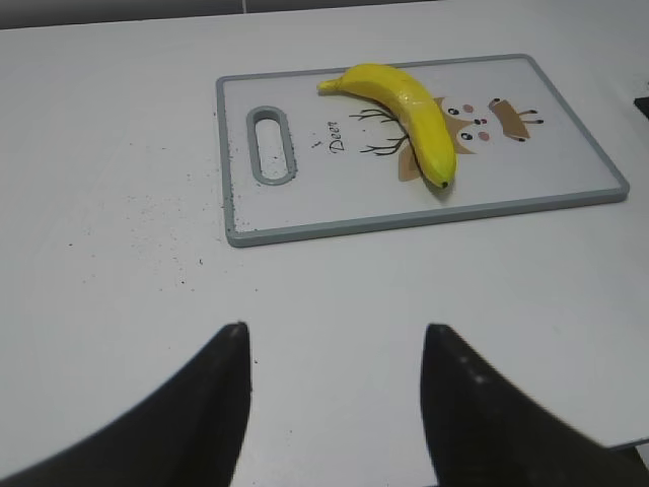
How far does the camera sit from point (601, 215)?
0.432 m

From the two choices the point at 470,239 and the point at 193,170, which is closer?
the point at 470,239

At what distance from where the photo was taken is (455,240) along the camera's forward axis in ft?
1.369

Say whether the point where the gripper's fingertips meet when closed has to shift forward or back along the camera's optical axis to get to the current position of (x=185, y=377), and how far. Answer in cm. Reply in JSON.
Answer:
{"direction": "back", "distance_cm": 3.0}

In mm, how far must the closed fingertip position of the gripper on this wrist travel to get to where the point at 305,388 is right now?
232

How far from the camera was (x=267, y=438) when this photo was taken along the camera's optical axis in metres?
0.319

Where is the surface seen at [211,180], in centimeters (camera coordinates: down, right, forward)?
(-4.6, -10.6, 46.1)

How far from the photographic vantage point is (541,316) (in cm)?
37.2

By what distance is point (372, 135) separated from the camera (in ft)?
1.609

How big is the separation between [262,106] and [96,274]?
0.769 feet

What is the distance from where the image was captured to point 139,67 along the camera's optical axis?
0.569m

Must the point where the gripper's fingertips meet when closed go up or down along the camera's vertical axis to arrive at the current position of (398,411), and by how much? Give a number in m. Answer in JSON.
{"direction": "down", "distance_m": 0.087}

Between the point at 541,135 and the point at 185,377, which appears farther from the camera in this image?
the point at 541,135

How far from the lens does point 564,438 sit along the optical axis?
0.073m

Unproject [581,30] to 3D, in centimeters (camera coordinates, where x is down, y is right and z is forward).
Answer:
(-24.0, 30.8, 60.9)

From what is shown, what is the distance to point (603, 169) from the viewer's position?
1.510 feet

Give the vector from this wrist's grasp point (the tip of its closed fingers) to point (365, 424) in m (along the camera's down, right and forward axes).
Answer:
(0.094, 0.023, 0.204)

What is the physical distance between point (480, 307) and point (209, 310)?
204 millimetres

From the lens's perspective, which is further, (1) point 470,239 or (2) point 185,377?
(1) point 470,239

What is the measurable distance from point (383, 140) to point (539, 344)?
0.232 m

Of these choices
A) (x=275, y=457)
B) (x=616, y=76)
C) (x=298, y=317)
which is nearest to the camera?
(x=275, y=457)

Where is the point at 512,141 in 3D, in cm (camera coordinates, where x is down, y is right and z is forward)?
(-8.5, 18.0, 48.4)

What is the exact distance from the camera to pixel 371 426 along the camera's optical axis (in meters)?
0.323

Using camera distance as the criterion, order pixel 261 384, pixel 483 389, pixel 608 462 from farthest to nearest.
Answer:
1. pixel 261 384
2. pixel 483 389
3. pixel 608 462

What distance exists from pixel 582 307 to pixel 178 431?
0.371 meters

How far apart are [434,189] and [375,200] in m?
0.055

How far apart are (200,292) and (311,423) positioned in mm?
132
